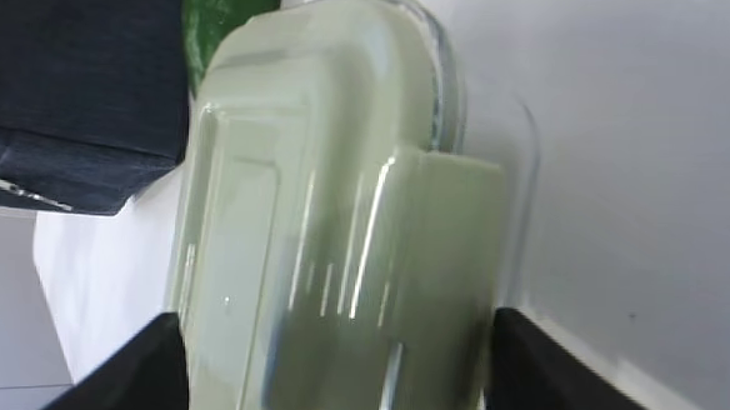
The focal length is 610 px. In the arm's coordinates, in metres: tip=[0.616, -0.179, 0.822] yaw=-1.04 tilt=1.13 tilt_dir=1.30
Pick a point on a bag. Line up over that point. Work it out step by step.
Bag: pixel (61, 80)
Where the gripper would land: (332, 352)
Gap right in the image ≈ -0.223 m
Gap up in the image ≈ 0.157 m
Image right, in the arm's axes = (cos(yaw), sin(yaw)) = (cos(-1.04), sin(-1.04)) = (0.506, -0.862)
Image up, in the arm's axes = (-sin(yaw), cos(yaw)) = (0.862, 0.506)
Move = gap right × image right + gap up × image up = -0.223 × (0.506, -0.862) + 0.157 × (0.862, 0.506) = (0.022, 0.272) m
Target = tip + move = (0.616, -0.179) + (0.022, 0.272) = (0.638, 0.093) m
Length of the move = √(0.022² + 0.272²) = 0.273 m
Lined up before the move (within 0.02 m)? 0.273 ≥ 0.02, so no
